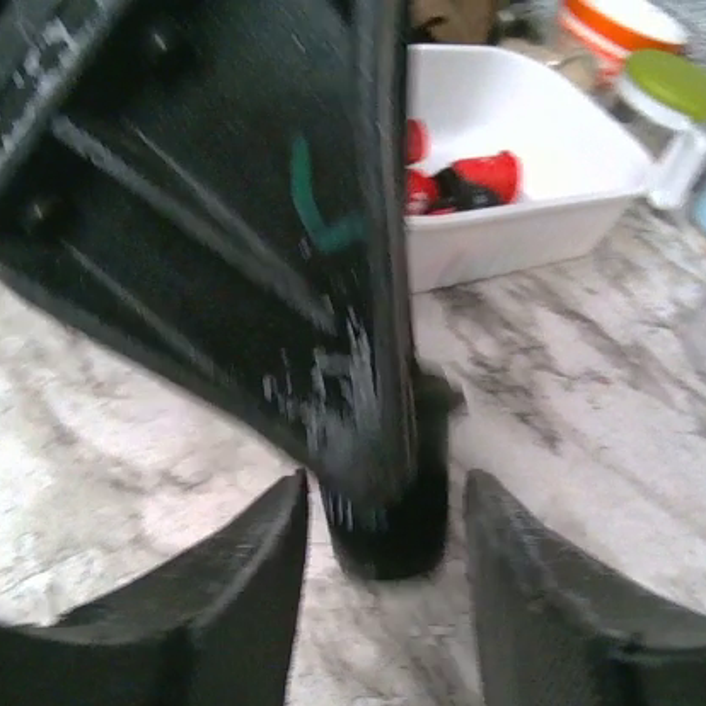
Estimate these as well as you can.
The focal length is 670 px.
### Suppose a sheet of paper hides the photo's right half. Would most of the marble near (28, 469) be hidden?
no

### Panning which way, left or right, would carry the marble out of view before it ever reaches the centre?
right

